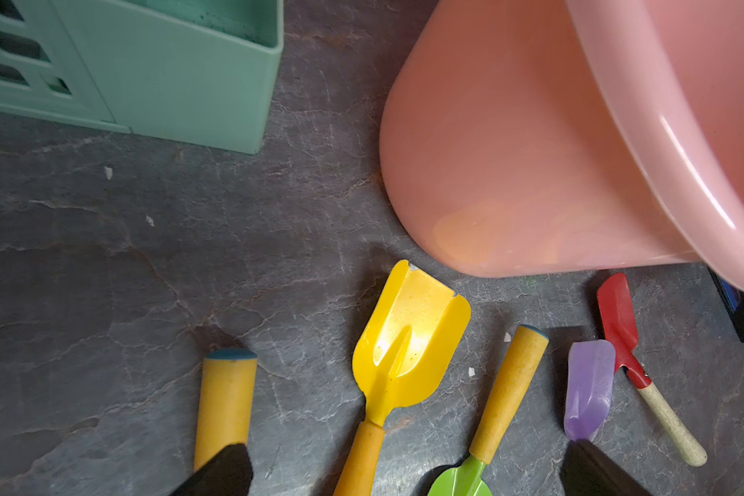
[request] If the yellow shovel at (x=412, y=336) slides right in the image, does the sideways gap between it and the yellow handle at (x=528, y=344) get smaller?
[reply] yes
[request] As the camera sees it, are both 'the gripper isn't left of the yellow handle' and 'the yellow handle isn't right of the gripper' true?
[reply] no
[request] After exchanging the positions of the yellow shovel at (x=412, y=336) and the red shovel at (x=616, y=307), would the camera see the red shovel at (x=616, y=307) as the more distant of the two?
[reply] no
[request] Using clock directions with 12 straight ahead, is the bucket at (x=648, y=147) nearer 9 o'clock or 3 o'clock for someone in front of the camera facing it?
[reply] 9 o'clock
[request] If I rotate the picture 90 degrees clockwise, is the gripper below or above the red shovel at (x=616, y=307)?
[reply] above
[request] Would the left arm have the shorter reach to the red shovel at (x=616, y=307), if arms stood at the photo's left and right edges?
[reply] no
